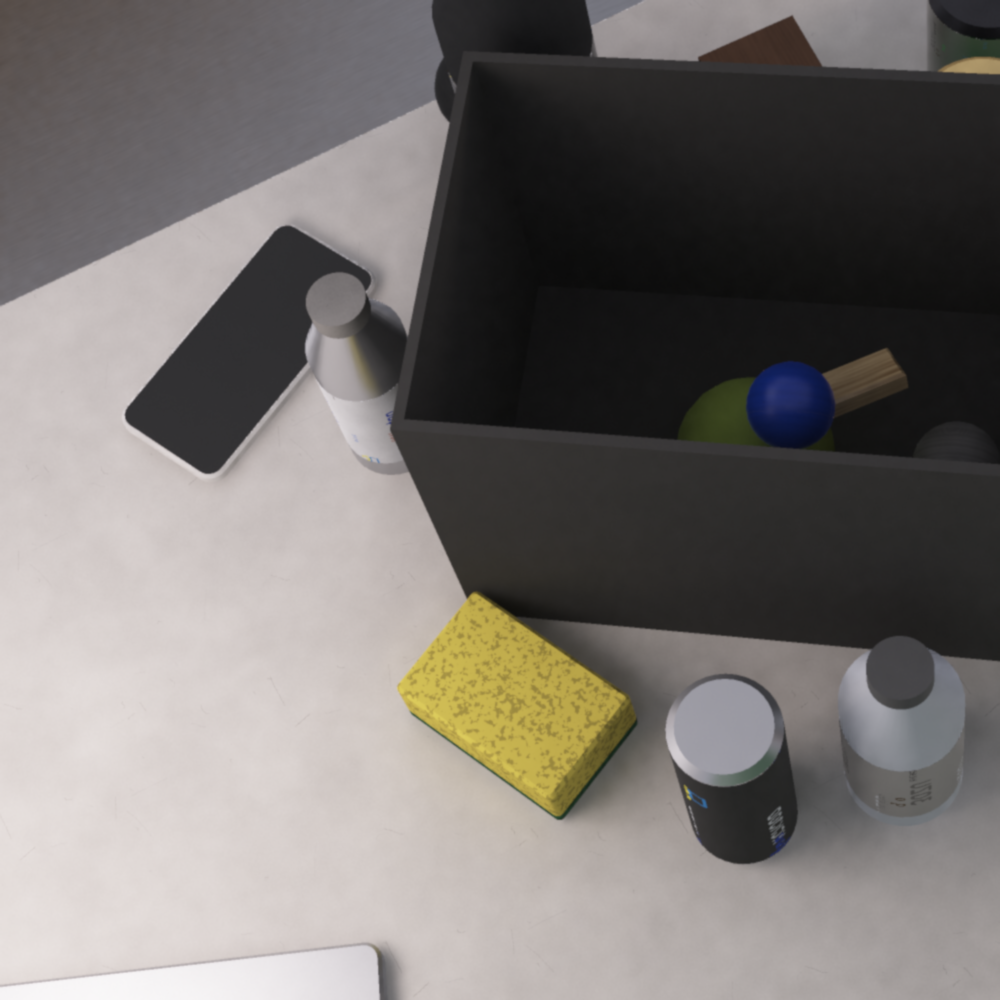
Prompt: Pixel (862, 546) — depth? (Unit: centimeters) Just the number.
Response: 111.9

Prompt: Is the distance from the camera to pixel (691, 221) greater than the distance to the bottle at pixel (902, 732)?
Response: yep

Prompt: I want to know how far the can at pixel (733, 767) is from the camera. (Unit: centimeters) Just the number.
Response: 108.3

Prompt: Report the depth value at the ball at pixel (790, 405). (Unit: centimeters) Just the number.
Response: 115.8

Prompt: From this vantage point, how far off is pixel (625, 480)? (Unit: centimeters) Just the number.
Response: 109.3

